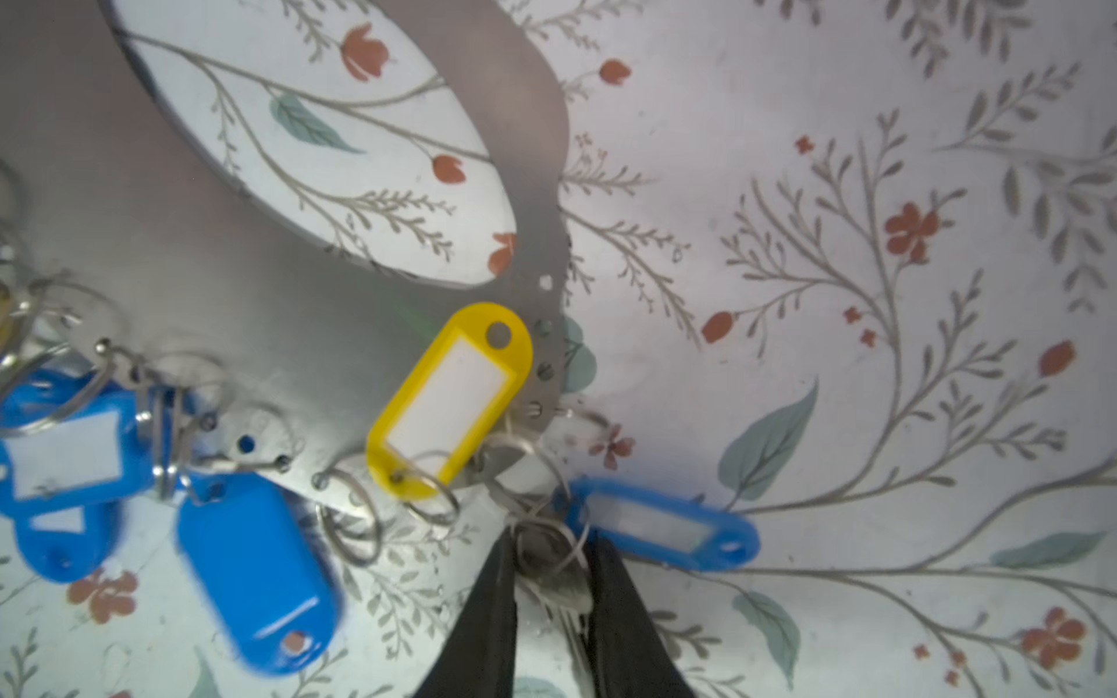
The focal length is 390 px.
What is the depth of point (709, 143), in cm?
9.3
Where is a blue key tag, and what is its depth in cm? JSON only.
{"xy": [657, 527], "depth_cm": 9.9}
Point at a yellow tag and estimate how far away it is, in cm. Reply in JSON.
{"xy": [463, 384], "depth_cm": 9.2}
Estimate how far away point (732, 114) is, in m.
0.09
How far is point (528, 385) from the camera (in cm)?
9.6
